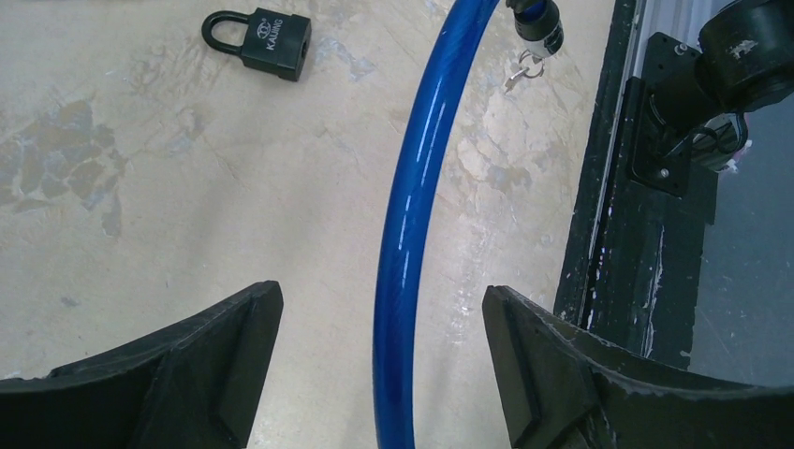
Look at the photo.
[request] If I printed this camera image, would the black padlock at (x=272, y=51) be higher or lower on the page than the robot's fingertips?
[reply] Higher.
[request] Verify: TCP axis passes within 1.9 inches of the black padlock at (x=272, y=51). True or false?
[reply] False.
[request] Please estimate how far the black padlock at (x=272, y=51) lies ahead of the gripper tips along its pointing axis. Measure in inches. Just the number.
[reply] 10.1
